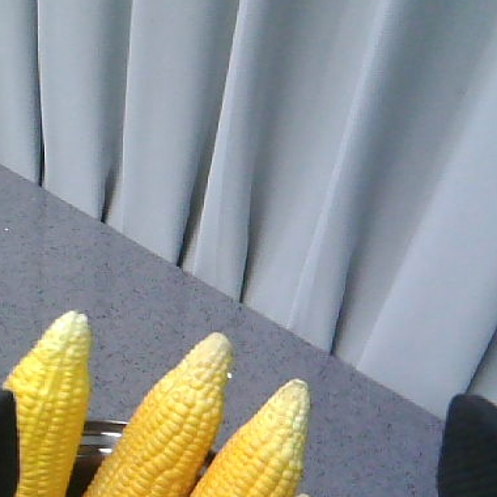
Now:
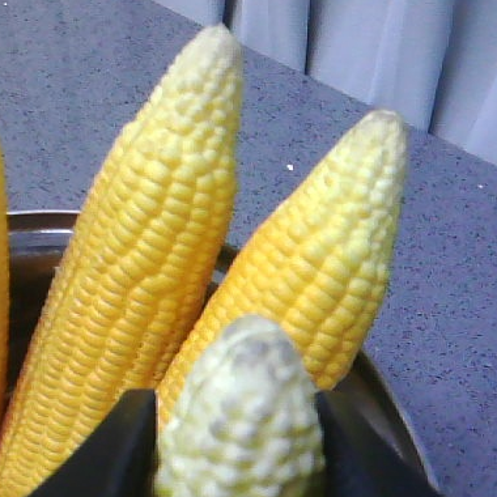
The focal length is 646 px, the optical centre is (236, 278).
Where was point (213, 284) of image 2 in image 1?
[200, 474]
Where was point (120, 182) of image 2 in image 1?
[159, 413]
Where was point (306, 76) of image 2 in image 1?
[241, 304]
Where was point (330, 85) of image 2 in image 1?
[259, 312]
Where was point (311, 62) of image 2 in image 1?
[245, 292]
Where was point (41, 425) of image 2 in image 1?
out of view
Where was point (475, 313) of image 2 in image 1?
[364, 496]
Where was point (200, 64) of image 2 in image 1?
[210, 354]
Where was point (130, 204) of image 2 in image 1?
[163, 426]
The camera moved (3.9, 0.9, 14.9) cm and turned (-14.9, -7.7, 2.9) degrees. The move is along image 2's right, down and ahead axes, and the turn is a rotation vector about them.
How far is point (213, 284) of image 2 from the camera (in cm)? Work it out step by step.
Match in image 1: (200, 474)
Lens distortion: small
With the camera's turn undone = (200, 474) rotated by (14.9, 7.7, -2.9) degrees = (292, 300)
Disparity in x = 292 − 213 = 79 px
Pixels from centre = 292 − 236 = 56 px
Depth = (focal length × move right − pixels from centre × move ahead) ÷ disparity = (646 × 3.9 − 56 × 14.9) ÷ 79 = (2519.4 − 834.4) ÷ 79 = 1685 ÷ 79 = 21.3 cm
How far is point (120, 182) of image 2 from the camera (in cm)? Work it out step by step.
Match in image 1: (159, 413)
Lens distortion: small
With the camera's turn undone = (159, 413) rotated by (14.9, 7.7, -2.9) degrees = (250, 244)
Disparity in x = 250 − 120 = 130 px
Pixels from centre = 250 − 236 = 14 px
Depth = (focal length × move right − pixels from centre × move ahead) ÷ disparity = (646 × 3.9 − 14 × 14.9) ÷ 130 = (2519.4 − 208.6) ÷ 130 = 2310.8 ÷ 130 = 17.8 cm
